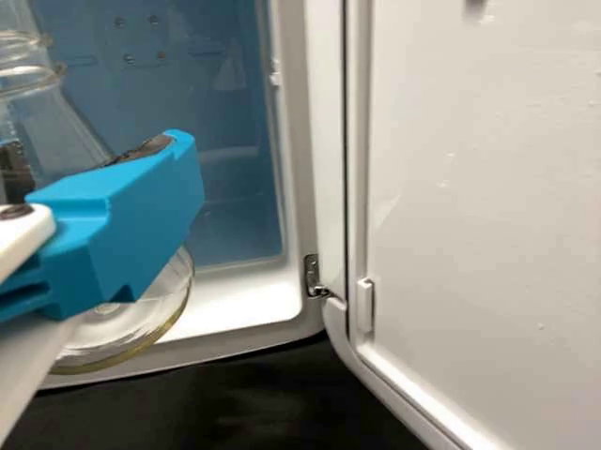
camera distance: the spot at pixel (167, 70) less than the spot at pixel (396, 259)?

Nope

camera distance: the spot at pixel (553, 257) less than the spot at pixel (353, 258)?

Yep

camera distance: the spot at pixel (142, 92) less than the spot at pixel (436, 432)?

Nope

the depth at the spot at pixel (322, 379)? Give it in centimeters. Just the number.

28.4

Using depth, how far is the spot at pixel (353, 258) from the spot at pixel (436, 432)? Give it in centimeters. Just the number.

10.0

